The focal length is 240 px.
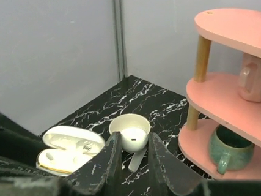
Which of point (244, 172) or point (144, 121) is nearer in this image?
point (244, 172)

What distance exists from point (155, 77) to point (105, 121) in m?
0.28

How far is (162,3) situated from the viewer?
29.53 inches

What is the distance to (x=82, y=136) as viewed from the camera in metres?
0.20

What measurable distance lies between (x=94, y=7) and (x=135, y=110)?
0.36 m

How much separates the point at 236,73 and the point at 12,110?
66.6cm

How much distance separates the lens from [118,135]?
0.14m

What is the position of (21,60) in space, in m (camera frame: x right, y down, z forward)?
(-0.299, -0.103, 0.669)

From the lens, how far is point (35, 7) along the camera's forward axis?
2.116 ft

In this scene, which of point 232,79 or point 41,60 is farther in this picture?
point 41,60

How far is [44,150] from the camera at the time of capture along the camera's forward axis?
199 millimetres

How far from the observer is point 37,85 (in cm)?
73.3

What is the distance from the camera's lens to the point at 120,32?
2.970 ft

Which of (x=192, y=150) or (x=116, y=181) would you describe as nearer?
(x=116, y=181)

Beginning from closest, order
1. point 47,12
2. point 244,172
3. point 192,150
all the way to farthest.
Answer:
point 244,172 < point 192,150 < point 47,12

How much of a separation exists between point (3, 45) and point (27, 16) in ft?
0.32

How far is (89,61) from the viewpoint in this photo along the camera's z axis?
0.86 m

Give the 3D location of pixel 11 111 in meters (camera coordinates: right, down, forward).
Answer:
(-0.345, 0.040, 0.700)

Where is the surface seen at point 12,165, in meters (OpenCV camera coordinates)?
(-0.088, 0.051, 0.179)

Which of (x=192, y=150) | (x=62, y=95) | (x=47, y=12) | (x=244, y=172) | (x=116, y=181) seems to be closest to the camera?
(x=116, y=181)

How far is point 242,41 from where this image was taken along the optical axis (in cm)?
39.1

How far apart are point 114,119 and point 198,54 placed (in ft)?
0.97

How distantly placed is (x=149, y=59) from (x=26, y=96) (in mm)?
448
